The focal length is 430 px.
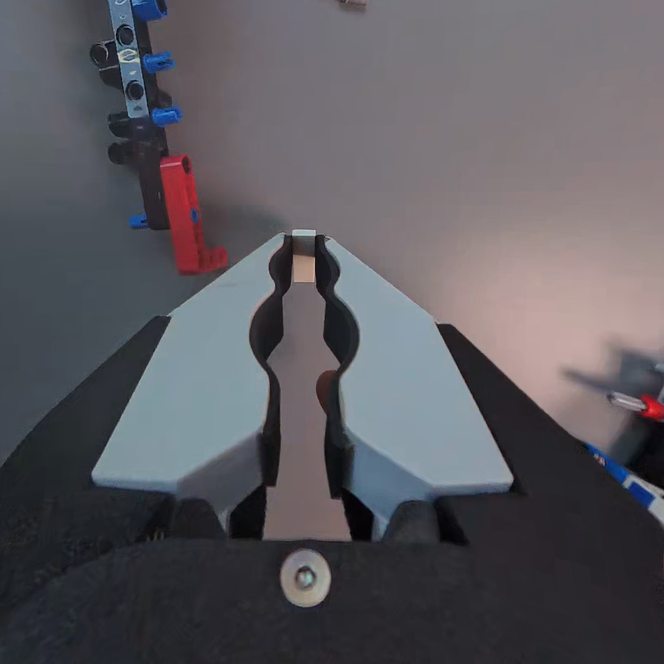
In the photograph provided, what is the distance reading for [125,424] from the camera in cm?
7.3

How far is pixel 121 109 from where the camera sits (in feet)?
0.46

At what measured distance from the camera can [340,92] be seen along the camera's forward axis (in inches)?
5.87

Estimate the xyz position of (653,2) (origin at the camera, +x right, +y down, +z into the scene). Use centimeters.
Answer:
(12.2, -12.6, 15.5)

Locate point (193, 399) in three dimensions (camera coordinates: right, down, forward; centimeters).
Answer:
(-2.5, 1.1, 7.7)

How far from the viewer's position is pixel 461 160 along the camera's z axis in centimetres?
16.3

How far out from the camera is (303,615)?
0.167 feet

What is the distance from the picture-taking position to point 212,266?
14.6 centimetres

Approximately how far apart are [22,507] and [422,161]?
15.6cm

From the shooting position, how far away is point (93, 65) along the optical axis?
13.5 cm

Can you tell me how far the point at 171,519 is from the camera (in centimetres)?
6.3

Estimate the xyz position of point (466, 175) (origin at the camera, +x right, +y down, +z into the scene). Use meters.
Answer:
(0.052, -0.063, 0.165)

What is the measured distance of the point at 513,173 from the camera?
0.17 meters

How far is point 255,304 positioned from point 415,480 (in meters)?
0.05

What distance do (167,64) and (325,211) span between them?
7.3 centimetres

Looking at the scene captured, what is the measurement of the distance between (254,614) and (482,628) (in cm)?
2.4
